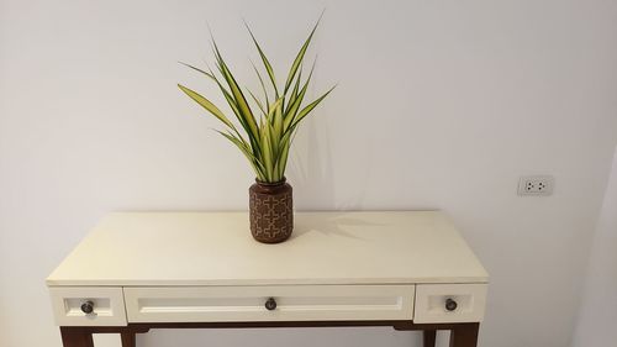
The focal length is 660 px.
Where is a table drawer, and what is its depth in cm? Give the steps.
Pixel: (260, 295)
Edge pixels: (127, 305), (411, 300)
Apparent size = sqrt((411 - 127)^2 + (305 - 300)^2) = 284 px
Actual size: about 74.6 cm
Depth = focal length * actual size / apparent size = 660 * 74.6 / 284 = 173.4 cm
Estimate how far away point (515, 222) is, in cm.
214.8
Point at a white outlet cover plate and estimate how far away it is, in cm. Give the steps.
Pixel: (536, 185)
Edge pixels: (518, 187), (554, 184)
Apparent size = sqrt((554 - 518)^2 + (187 - 184)^2) = 36 px
Actual size: about 11.3 cm
Depth = focal length * actual size / apparent size = 660 * 11.3 / 36 = 207.2 cm
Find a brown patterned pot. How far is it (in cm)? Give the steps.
Pixel: (270, 211)
Edge pixels: (269, 183), (272, 242)
Apparent size = sqrt((272 - 269)^2 + (242 - 183)^2) = 59 px
Actual size: about 16.4 cm
Depth = focal length * actual size / apparent size = 660 * 16.4 / 59 = 183.5 cm
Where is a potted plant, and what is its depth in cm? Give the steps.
Pixel: (264, 135)
Edge pixels: (247, 26), (274, 241)
Apparent size = sqrt((274 - 247)^2 + (241 - 26)^2) = 217 px
Actual size: about 59.5 cm
Depth = focal length * actual size / apparent size = 660 * 59.5 / 217 = 181.0 cm
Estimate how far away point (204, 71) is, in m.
1.963
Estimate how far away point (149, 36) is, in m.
1.929
